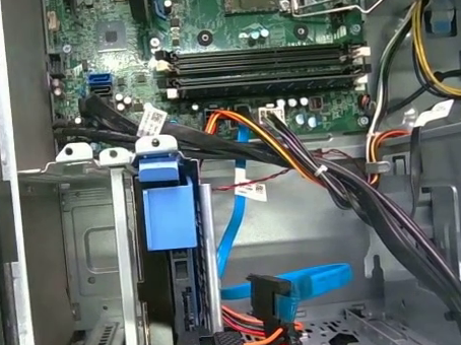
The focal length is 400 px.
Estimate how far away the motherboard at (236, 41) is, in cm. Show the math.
Physical span ≈ 24.3 cm
Edges: (47, 41), (364, 41)
Span in the image = 364 − 47 = 317 px
Depth = focal length × physical span / span in the image = 400 × 24.3 / 317 = 30.7 cm
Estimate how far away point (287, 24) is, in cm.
31.0
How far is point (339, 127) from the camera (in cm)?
31.4
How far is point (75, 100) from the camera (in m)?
0.301
